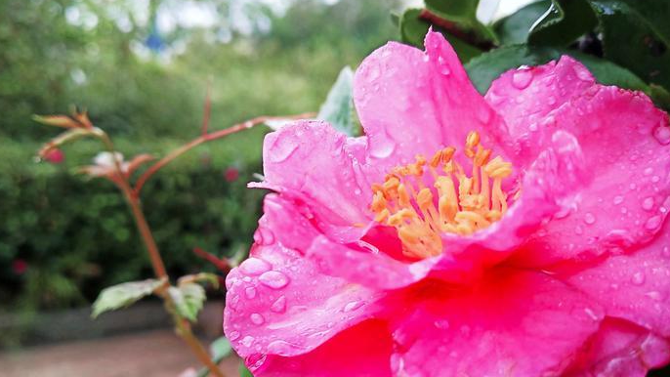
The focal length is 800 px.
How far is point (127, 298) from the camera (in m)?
0.267
